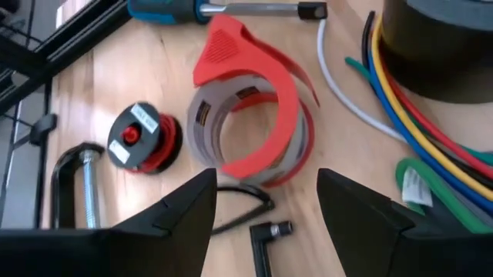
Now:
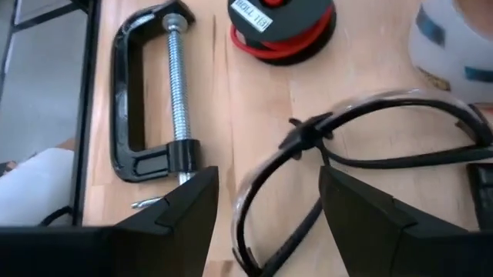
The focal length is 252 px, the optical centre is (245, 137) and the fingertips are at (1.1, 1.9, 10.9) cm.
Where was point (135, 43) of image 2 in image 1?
[66, 174]
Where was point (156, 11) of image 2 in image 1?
[74, 152]
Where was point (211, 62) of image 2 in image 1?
[115, 175]
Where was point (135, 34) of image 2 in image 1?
[65, 169]
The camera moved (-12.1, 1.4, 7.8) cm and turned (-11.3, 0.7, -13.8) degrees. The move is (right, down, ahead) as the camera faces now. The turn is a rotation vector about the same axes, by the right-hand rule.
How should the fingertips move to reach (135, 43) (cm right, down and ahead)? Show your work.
Match in image 1: (66, 174)
Lens distortion: small
Corrected for the turn = (66, 174) rotated by (11.3, -0.7, 13.8) degrees = (62, 80)
Parallax in x = 62 - 135 = -73 px
Pixels from centre = 62 - 245 = -183 px
Depth = (focal length · move right - pixels from centre · move ahead) / parallax = (252 · (-12.1) - (-183) · 7.8) / (-73) = (-3049.2 - (-1427.4)) / (-73) = -1621.8 / (-73) = 22.2 cm
Right of the camera ≈ -9.9 cm
Down from the camera ≈ -8.4 cm
From the fingertips = (right, down, depth) - fingertips = (-9.9, -8.4, 22.2) - (1.1, 1.9, 10.9) = (-11.0, -10.3, 11.3) cm
Between the fingers? no
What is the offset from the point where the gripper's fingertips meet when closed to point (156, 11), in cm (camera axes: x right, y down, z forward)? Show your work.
Match in image 1: (74, 152)
Lens distortion: small
Corrected for the turn = (74, 152) rotated by (11.3, -0.7, 13.8) degrees = (73, 59)
Parallax in x = 73 - 156 = -83 px
Pixels from centre = 73 - 245 = -172 px
Depth = (focal length · move right - pixels from centre · move ahead) / parallax = (252 · (-12.1) - (-172) · 7.8) / (-83) = (-3049.2 - (-1341.6)) / (-83) = -1707.6 / (-83) = 20.6 cm
Right of the camera ≈ -7.4 cm
Down from the camera ≈ -10.5 cm
From the fingertips = (right, down, depth) - fingertips = (-7.4, -10.5, 20.6) - (1.1, 1.9, 10.9) = (-8.5, -12.4, 9.7) cm
Between the fingers? no
